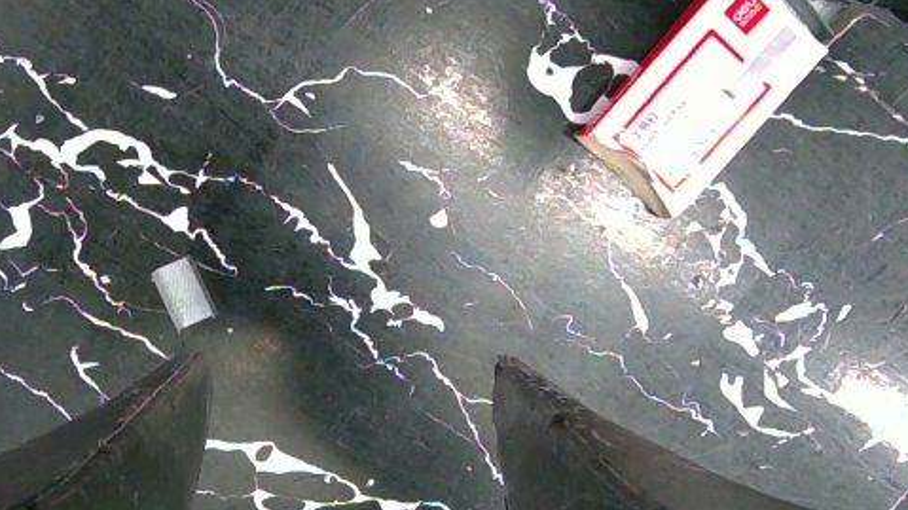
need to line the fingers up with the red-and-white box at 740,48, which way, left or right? right
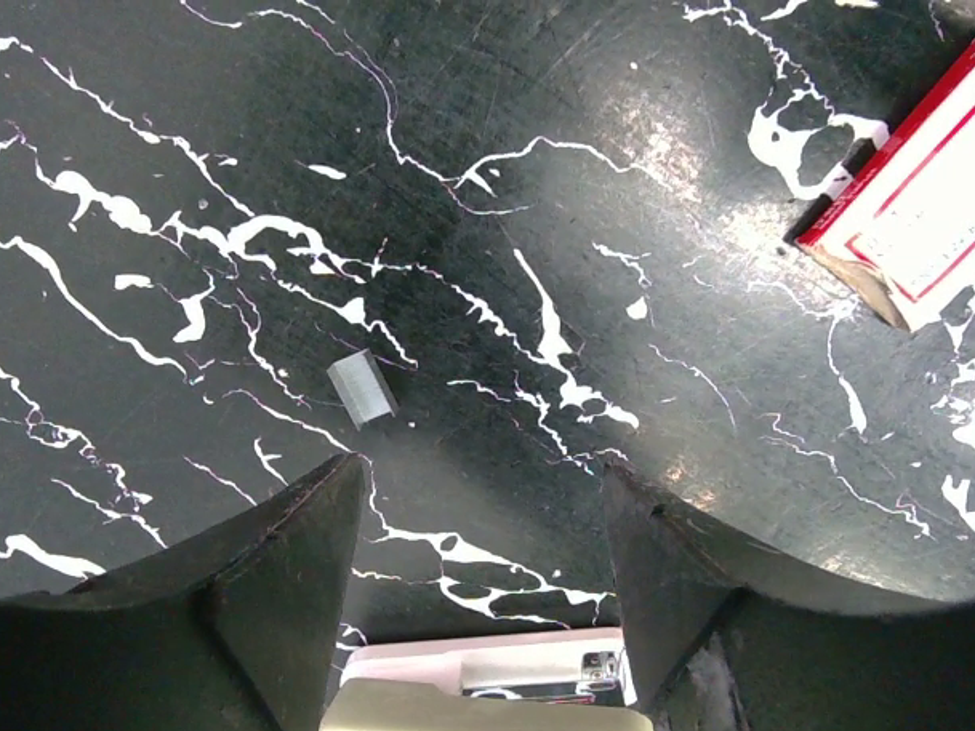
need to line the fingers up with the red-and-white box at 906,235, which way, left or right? right
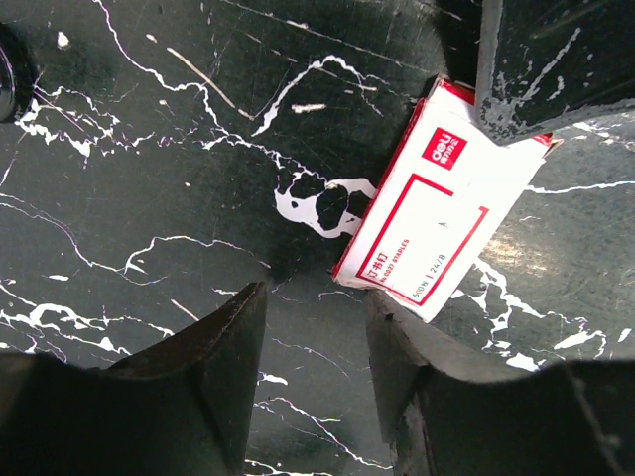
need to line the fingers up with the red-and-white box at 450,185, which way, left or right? right
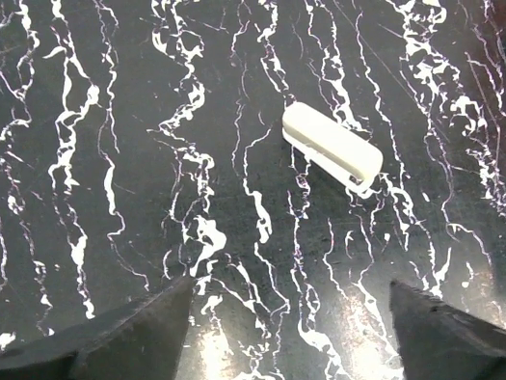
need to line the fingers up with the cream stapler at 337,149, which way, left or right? right
